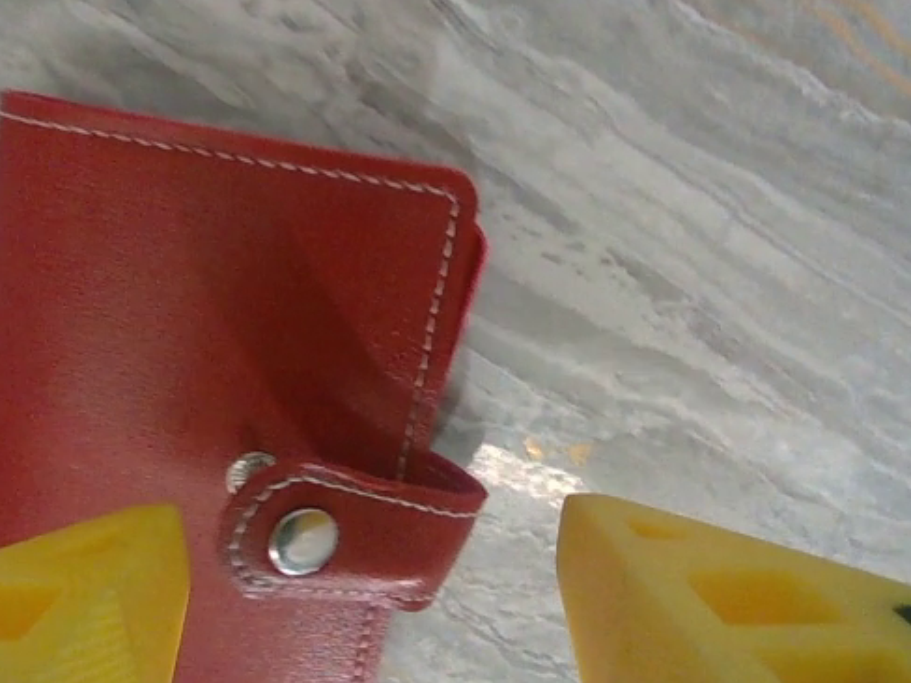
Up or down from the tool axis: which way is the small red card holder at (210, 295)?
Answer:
up
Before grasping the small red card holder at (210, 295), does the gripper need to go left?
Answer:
yes
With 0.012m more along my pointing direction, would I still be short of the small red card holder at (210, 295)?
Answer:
yes
